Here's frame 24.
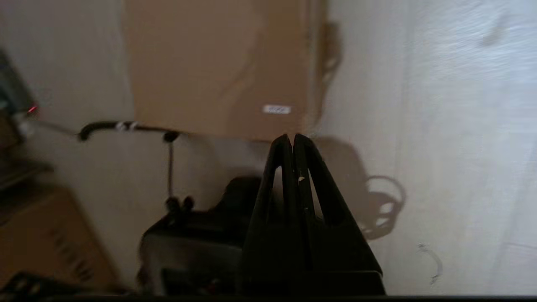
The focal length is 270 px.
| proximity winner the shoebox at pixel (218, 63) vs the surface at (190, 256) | The shoebox at pixel (218, 63) |
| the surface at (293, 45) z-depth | 36.8 centimeters |
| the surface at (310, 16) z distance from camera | 35.4 centimeters |
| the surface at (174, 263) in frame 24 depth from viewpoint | 52.2 centimeters |
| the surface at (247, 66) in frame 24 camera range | 40.3 centimeters |
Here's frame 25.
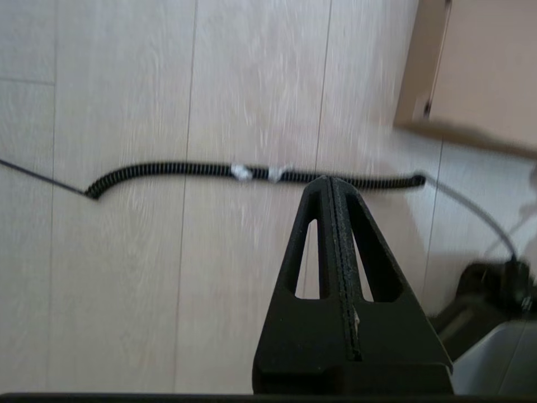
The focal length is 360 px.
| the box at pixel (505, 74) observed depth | 56.3 centimeters |
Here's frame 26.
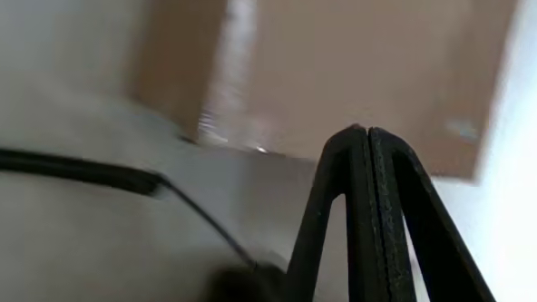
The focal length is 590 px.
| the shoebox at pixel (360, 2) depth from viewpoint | 51.4 centimeters |
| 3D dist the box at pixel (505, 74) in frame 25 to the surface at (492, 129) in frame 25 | 9.2 centimeters |
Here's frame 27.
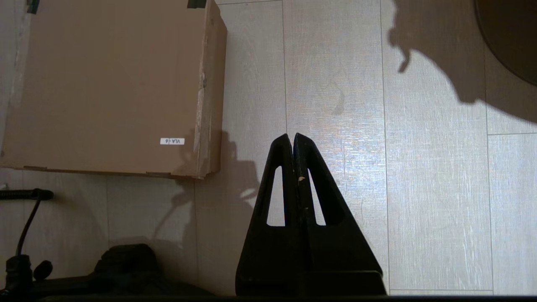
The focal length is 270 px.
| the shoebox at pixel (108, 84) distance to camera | 44.5 centimeters |
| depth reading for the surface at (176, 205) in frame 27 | 58.7 centimeters |
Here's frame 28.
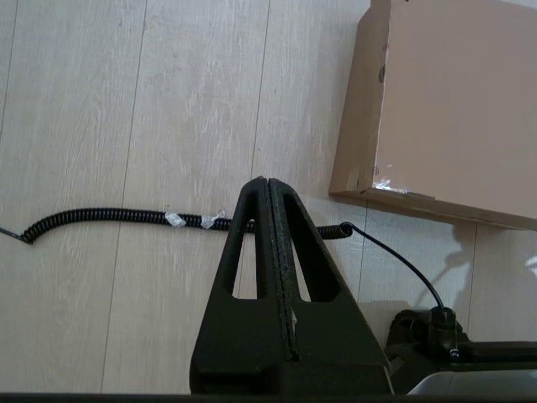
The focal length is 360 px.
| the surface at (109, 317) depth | 58.3 centimeters |
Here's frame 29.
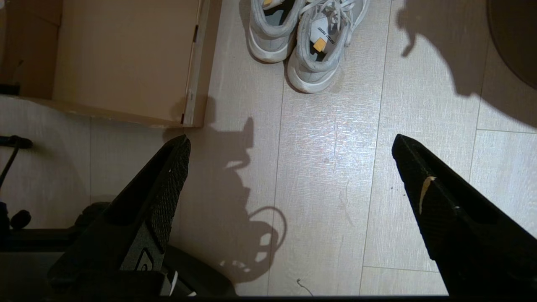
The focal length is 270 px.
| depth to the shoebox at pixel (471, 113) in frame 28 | 53.8 centimeters |
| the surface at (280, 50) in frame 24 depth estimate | 37.7 centimeters |
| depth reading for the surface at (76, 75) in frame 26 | 55.0 centimeters |
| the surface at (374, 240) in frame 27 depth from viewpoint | 54.5 centimeters |
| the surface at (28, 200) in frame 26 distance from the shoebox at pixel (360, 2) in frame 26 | 35.3 centimeters |
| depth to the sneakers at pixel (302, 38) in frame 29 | 42.6 centimeters |
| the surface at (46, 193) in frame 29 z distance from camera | 60.2 centimeters |
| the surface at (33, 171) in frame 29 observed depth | 60.1 centimeters |
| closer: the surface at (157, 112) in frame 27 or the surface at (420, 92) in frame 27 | The surface at (157, 112) in frame 27 |
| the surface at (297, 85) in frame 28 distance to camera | 63.2 centimeters |
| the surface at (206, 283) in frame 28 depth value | 61.0 centimeters |
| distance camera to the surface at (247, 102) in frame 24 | 42.6 centimeters |
